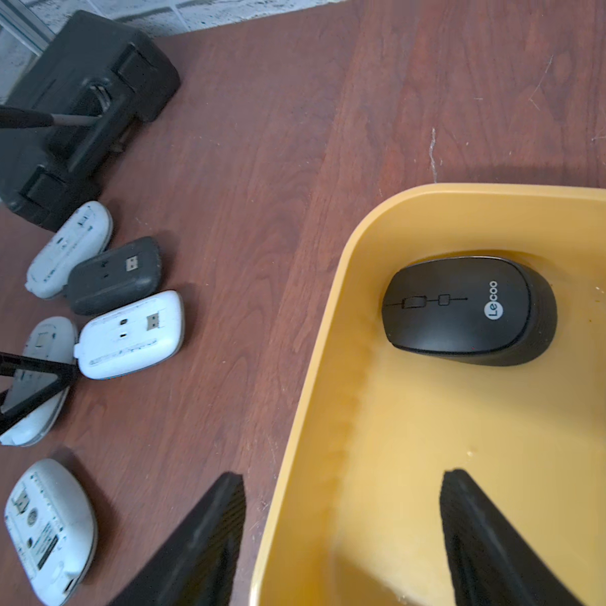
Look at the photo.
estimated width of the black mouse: 5.6 cm
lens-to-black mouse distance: 18.7 cm
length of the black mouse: 9.7 cm
